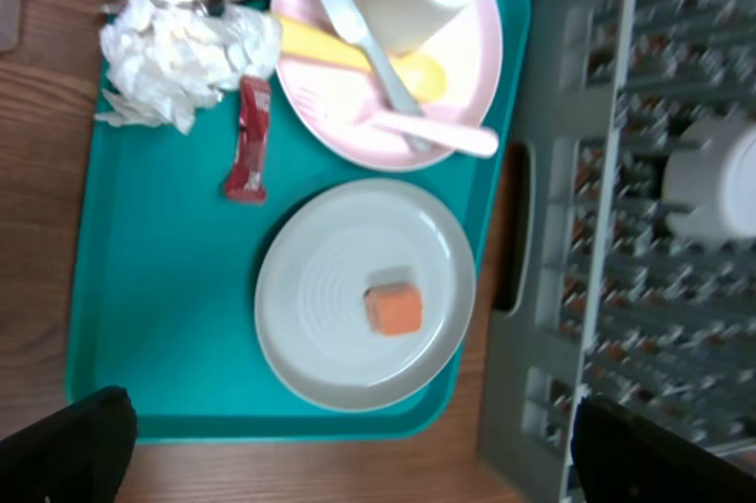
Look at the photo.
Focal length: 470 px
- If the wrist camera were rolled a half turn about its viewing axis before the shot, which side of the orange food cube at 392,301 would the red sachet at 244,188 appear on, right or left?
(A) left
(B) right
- B
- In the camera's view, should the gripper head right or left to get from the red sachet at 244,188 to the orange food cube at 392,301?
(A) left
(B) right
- B
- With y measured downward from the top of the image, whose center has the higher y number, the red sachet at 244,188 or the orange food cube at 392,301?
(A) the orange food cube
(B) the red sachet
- A
